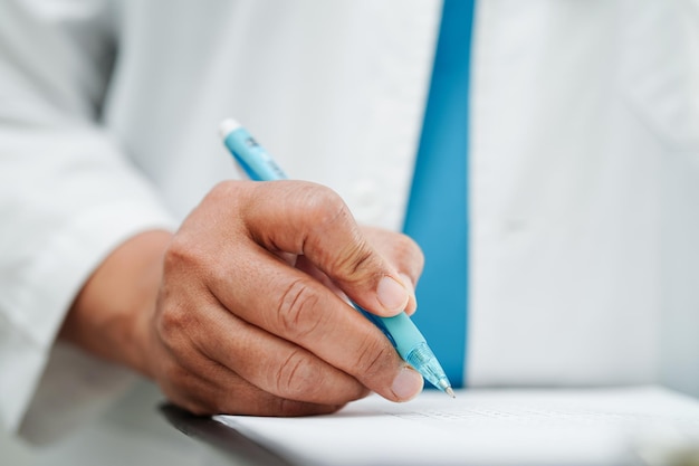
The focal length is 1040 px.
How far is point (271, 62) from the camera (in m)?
0.559
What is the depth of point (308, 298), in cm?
37.4
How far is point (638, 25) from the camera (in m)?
0.558
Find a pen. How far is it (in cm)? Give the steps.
Pixel: (386, 325)
Edge pixels: (221, 122), (453, 397)
Size in pixels = √((453 − 221)² + (397 − 122)²) = 360 px
Actual size ≈ 13.2 cm
Depth = focal length × actual size / size in pixels = 1040 × 13.2 / 360 = 38.1 cm
